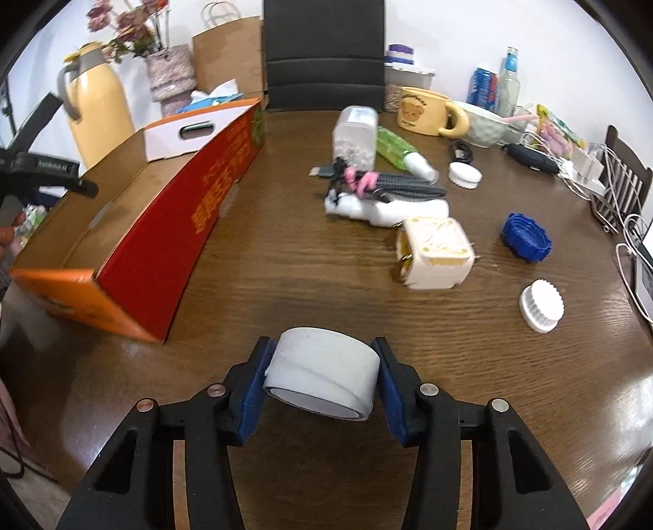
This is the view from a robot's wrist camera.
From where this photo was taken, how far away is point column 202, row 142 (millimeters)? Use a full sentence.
From the viewpoint of this photo, point column 202, row 142 is 311 mm away.
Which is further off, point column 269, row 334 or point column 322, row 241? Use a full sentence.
From the camera's viewpoint, the farther of point column 269, row 334 and point column 322, row 241 is point column 322, row 241.
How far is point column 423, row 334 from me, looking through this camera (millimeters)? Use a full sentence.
Seen from the camera, point column 423, row 334 lies at a depth of 137 mm.
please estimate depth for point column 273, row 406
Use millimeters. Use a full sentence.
Seen from the camera, point column 273, row 406 lies at a depth of 114 mm.
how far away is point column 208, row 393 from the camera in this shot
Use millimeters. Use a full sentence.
Point column 208, row 393 is at a depth of 72 mm.
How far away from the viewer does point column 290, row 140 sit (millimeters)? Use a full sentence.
In this image, the depth of point column 290, row 140 is roughly 323 mm.
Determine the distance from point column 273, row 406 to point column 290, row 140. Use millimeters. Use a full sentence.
The Euclidean distance from point column 273, row 406 to point column 290, row 140 measures 337 mm.
